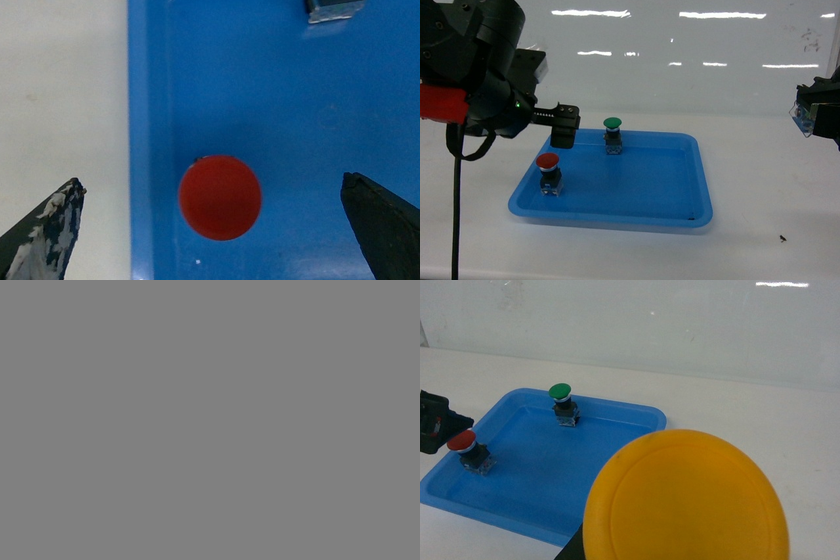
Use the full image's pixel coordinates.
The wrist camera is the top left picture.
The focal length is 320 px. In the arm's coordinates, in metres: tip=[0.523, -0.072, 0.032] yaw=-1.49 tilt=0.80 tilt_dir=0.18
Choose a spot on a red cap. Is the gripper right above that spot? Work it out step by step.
Red cap: pixel (219, 197)
Spot straight below the gripper: (217, 189)
Offset right in the picture ≈ 0.001 m
Offset up in the picture ≈ -0.003 m
Picture right, in the arm's axes = (cos(yaw), sin(yaw)) = (cos(-1.49), sin(-1.49)) = (0.081, -0.997)
Picture up, in the arm's axes = (-sin(yaw), cos(yaw)) = (0.997, 0.081)
Move = offset right · picture right + offset up · picture up = 0.001 · (0.081, -0.997) + (-0.003) · (0.997, 0.081) = (-0.003, -0.001) m
Target = tip + move = (0.523, -0.072) + (-0.003, -0.001) = (0.520, -0.073) m
Distance to move = √((-0.003)² + (-0.001)²) = 0.003 m
Lined up (within 0.02 m)? 0.003 < 0.02, so yes
